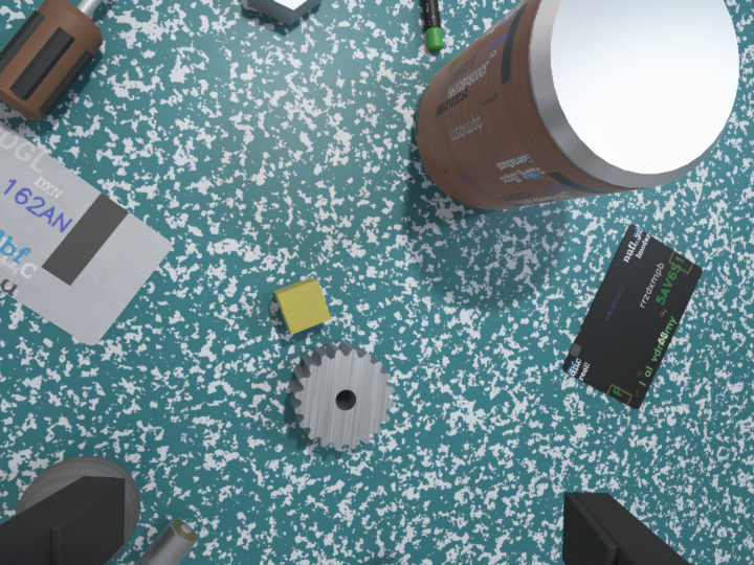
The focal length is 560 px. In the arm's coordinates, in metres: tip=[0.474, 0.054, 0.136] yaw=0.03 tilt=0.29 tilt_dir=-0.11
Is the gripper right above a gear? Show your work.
Gear: pixel (350, 406)
Going straight down, the gripper lands at: (285, 386)
Gap right in the picture ~ 0.025 m
Gap up in the picture ~ -0.005 m
Picture right, in the arm's axes = (cos(yaw), sin(yaw)) = (cos(0.03), sin(0.03)) = (1.000, 0.030)
Picture up, in the arm's axes = (-sin(yaw), cos(yaw)) = (-0.030, 1.000)
Move = gap right * picture right + gap up * picture up = 0.025 * (1.000, 0.030) + (-0.005) * (-0.030, 1.000) = (0.025, -0.004) m
New position = tip + move = (0.474, 0.054) + (0.025, -0.004) = (0.499, 0.050) m
Distance to move = sqrt(0.025**2 + (-0.004)**2) = 0.025 m
Lined up (within 0.02 m)? 0.025 >= 0.02, so no
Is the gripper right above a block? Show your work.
Block: pixel (302, 304)
Going straight down, the gripper lands at: (285, 386)
Gap right in the picture ~ 0.004 m
Gap up in the picture ~ 0.039 m
Picture right, in the arm's axes = (cos(yaw), sin(yaw)) = (cos(0.03), sin(0.03)) = (1.000, 0.030)
Picture up, in the arm's axes = (-sin(yaw), cos(yaw)) = (-0.030, 1.000)
Move = gap right * picture right + gap up * picture up = 0.004 * (1.000, 0.030) + 0.039 * (-0.030, 1.000) = (0.003, 0.039) m
New position = tip + move = (0.474, 0.054) + (0.003, 0.039) = (0.477, 0.093) m
Distance to move = sqrt(0.003**2 + 0.039**2) = 0.039 m
Lined up (within 0.02 m)? 0.039 >= 0.02, so no
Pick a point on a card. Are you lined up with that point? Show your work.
Card: pixel (68, 243)
Going straight down, the gripper lands at: (285, 386)
Gap right in the picture ~ -0.089 m
Gap up in the picture ~ 0.063 m
Picture right, in the arm's axes = (cos(yaw), sin(yaw)) = (cos(0.03), sin(0.03)) = (1.000, 0.030)
Picture up, in the arm's axes = (-sin(yaw), cos(yaw)) = (-0.030, 1.000)
Move = gap right * picture right + gap up * picture up = -0.089 * (1.000, 0.030) + 0.063 * (-0.030, 1.000) = (-0.091, 0.060) m
New position = tip + move = (0.474, 0.054) + (-0.091, 0.060) = (0.383, 0.114) m
Distance to move = sqrt((-0.091)**2 + 0.060**2) = 0.109 m
Lined up (within 0.02 m)? 0.109 >= 0.02, so no
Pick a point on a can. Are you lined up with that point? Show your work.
Can: pixel (579, 100)
Going straight down, the gripper lands at: (285, 386)
Gap right in the picture ~ 0.070 m
Gap up in the picture ~ 0.107 m
Picture right, in the arm's axes = (cos(yaw), sin(yaw)) = (cos(0.03), sin(0.03)) = (1.000, 0.030)
Picture up, in the arm's axes = (-sin(yaw), cos(yaw)) = (-0.030, 1.000)
Move = gap right * picture right + gap up * picture up = 0.070 * (1.000, 0.030) + 0.107 * (-0.030, 1.000) = (0.067, 0.109) m
New position = tip + move = (0.474, 0.054) + (0.067, 0.109) = (0.541, 0.163) m
Distance to move = sqrt(0.067**2 + 0.109**2) = 0.128 m
Lined up (within 0.02 m)? 0.128 >= 0.02, so no
